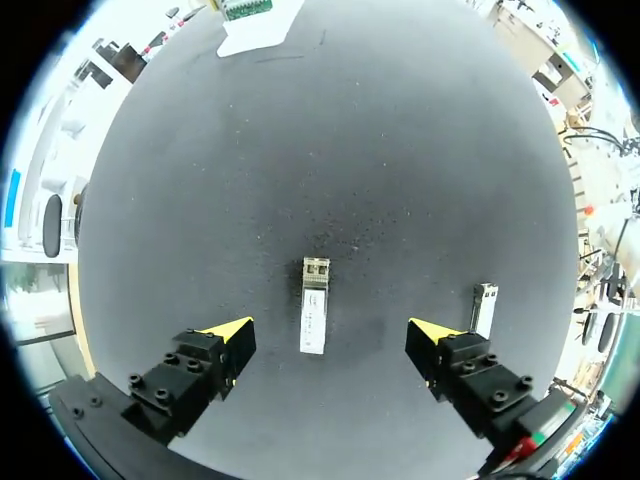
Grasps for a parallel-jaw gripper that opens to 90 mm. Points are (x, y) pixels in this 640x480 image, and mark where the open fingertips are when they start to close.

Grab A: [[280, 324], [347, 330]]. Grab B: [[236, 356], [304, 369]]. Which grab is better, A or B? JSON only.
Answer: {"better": "A", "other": "misses"}

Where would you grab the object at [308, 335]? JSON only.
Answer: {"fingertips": [[284, 304], [346, 309]]}

